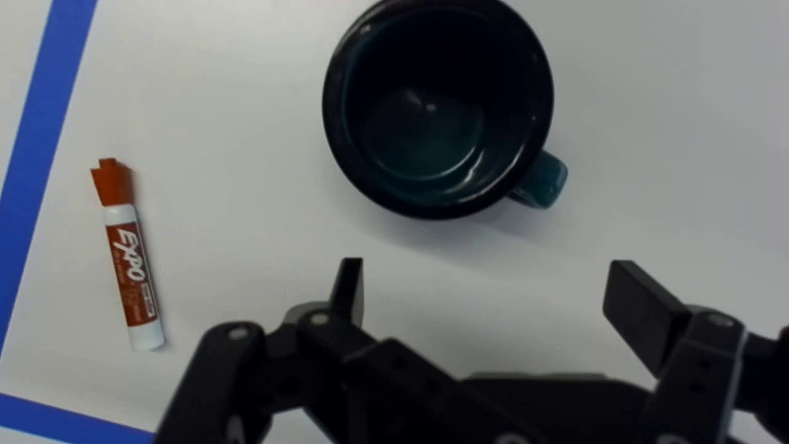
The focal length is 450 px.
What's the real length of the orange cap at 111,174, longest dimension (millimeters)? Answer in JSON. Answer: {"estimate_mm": 28}
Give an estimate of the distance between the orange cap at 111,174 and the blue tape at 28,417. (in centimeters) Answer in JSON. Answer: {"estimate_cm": 17.4}
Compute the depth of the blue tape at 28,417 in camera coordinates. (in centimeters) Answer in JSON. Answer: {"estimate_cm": 29.7}
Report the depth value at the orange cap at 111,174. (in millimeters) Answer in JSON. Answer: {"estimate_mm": 269}
